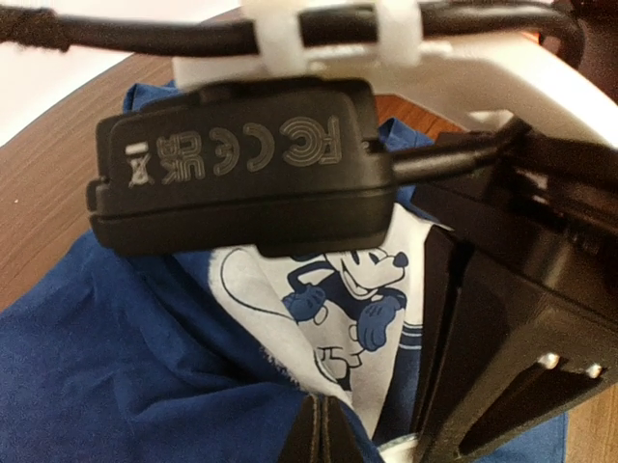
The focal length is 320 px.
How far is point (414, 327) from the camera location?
15.6cm

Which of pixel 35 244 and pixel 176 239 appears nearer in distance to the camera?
pixel 176 239

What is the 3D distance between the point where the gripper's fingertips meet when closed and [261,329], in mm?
48

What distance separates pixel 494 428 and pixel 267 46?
0.362 feet

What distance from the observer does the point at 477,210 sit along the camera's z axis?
65mm

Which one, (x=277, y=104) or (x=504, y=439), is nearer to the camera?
(x=277, y=104)

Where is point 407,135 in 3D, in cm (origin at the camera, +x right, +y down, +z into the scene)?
(7.6, -8.9, 25.8)

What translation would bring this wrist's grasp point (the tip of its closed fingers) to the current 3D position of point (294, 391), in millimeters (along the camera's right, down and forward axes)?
(-11, 9, 32)

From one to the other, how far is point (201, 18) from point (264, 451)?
61.2 centimetres

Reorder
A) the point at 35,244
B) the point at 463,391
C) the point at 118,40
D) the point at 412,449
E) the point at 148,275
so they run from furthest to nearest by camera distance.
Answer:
1. the point at 35,244
2. the point at 148,275
3. the point at 412,449
4. the point at 463,391
5. the point at 118,40

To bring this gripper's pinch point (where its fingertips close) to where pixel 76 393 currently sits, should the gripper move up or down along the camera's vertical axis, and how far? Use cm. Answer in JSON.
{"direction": "down", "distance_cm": 3.4}

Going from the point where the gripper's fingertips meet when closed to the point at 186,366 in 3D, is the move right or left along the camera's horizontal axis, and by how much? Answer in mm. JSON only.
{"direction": "left", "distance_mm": 63}

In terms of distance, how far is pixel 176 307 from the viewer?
151mm

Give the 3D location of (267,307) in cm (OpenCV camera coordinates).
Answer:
(-2.1, 2.8, 13.5)

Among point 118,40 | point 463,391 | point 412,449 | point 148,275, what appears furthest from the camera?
point 148,275

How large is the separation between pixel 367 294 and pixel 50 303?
19.4 centimetres

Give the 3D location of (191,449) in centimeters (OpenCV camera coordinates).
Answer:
(-5.8, 9.6, 12.2)

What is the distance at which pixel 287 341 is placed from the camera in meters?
0.128

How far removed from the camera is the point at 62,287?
160 mm

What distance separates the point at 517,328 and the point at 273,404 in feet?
0.359

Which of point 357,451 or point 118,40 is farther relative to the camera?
point 357,451

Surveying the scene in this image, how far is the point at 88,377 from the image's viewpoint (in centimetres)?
14.2

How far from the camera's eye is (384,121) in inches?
11.36

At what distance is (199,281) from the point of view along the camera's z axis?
14.8cm

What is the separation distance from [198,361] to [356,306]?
0.081 m

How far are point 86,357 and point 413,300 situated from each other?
0.616ft

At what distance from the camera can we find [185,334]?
14.5cm
